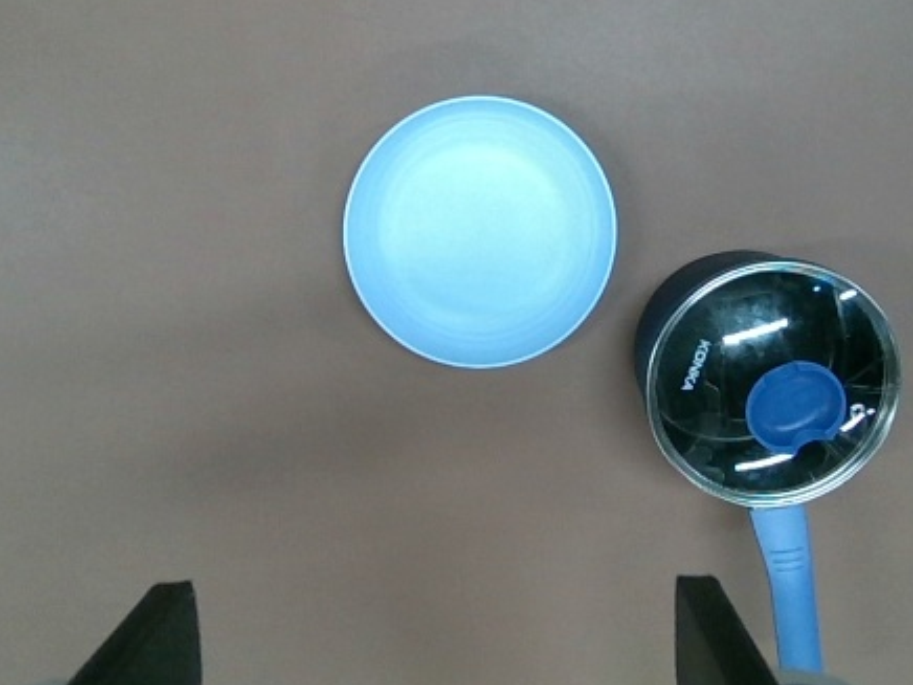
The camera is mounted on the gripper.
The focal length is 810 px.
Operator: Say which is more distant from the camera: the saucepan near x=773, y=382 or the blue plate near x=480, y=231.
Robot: the blue plate
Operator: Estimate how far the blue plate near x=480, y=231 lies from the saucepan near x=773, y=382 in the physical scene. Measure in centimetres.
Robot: roughly 23.9 centimetres
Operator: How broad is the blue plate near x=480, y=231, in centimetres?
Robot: roughly 20.2 centimetres
